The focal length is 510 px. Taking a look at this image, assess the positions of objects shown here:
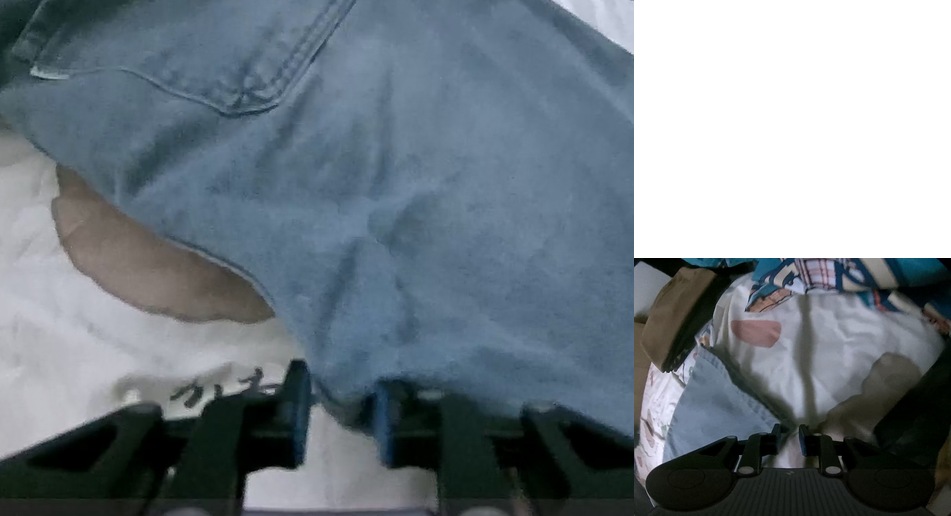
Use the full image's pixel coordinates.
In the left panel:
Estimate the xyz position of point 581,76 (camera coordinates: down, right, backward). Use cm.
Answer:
(-10.1, 14.7, -24.0)

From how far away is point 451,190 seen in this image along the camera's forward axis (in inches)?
8.11

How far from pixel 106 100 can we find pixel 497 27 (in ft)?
0.671

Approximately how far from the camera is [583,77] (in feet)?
0.788

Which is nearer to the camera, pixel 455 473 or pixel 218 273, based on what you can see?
pixel 455 473

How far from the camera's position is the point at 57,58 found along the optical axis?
0.671 feet

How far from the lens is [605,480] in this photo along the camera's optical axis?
2.42 inches

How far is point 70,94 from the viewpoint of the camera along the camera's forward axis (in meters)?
0.198

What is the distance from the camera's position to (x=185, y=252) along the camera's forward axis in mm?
205

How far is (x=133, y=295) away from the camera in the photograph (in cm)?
20.0

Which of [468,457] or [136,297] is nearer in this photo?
[468,457]

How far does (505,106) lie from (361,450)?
171mm

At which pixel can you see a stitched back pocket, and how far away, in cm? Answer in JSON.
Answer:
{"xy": [197, 8], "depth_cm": 21.7}

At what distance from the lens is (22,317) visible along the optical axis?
7.54 inches

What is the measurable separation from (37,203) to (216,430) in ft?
0.579

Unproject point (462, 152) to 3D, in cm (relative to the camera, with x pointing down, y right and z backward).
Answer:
(-4.7, 6.4, -21.3)

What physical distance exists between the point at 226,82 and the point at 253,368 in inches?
4.70
